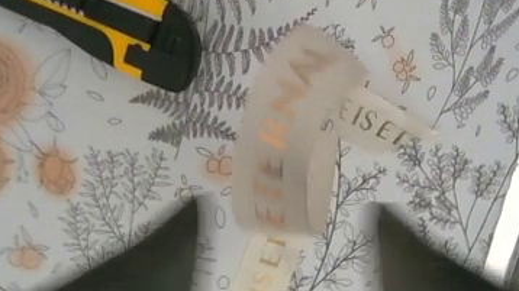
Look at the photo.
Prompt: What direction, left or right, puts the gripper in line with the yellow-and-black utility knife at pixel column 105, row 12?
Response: Left

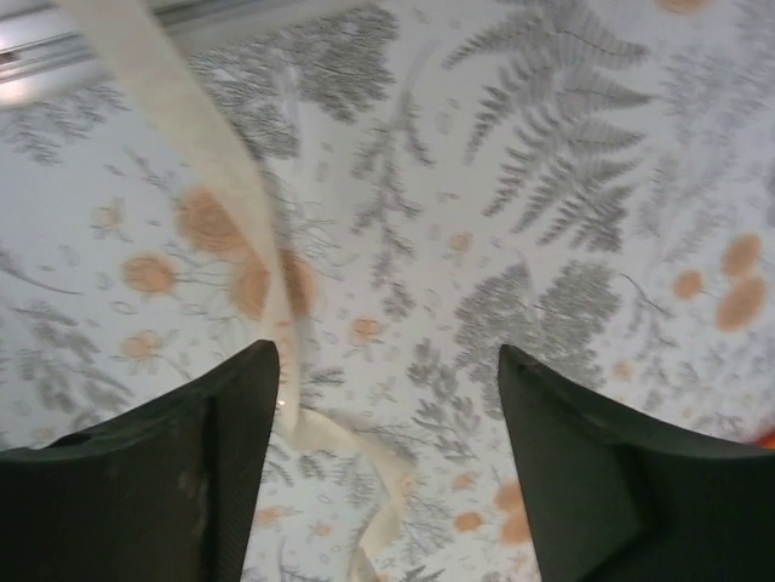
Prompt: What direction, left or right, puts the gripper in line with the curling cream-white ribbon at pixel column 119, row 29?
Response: Left

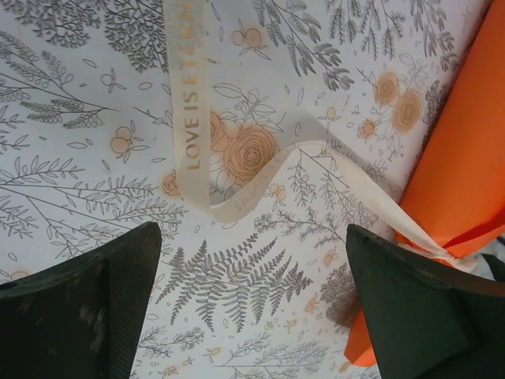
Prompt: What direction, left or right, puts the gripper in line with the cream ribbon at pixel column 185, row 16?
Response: Left

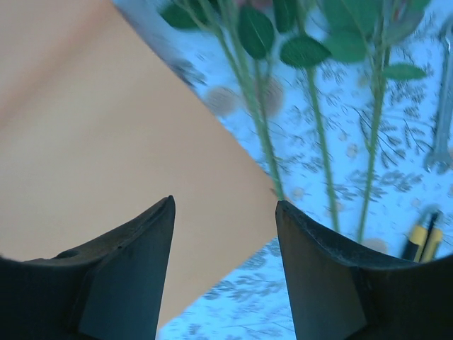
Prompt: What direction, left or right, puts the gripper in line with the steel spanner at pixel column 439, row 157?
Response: Right

